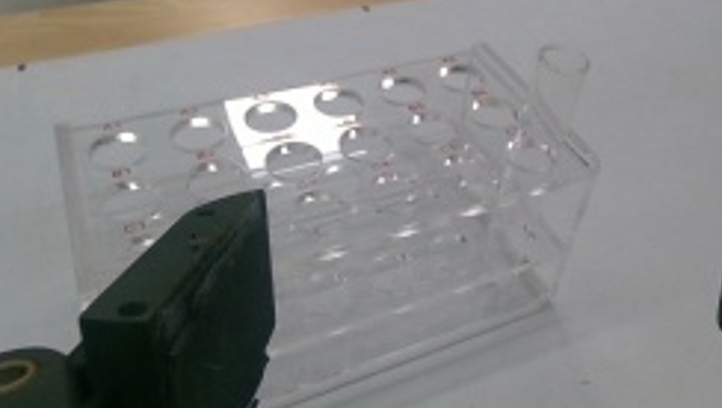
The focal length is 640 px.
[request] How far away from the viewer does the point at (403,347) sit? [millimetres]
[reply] Roughly 235 millimetres.
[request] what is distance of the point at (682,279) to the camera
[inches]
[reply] Roughly 10 inches.
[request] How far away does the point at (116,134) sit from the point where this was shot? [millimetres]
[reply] Roughly 212 millimetres.
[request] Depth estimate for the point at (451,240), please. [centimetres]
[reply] Roughly 20 centimetres.
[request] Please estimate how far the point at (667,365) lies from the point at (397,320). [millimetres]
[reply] Roughly 103 millimetres.
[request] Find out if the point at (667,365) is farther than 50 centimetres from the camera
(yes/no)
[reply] No.
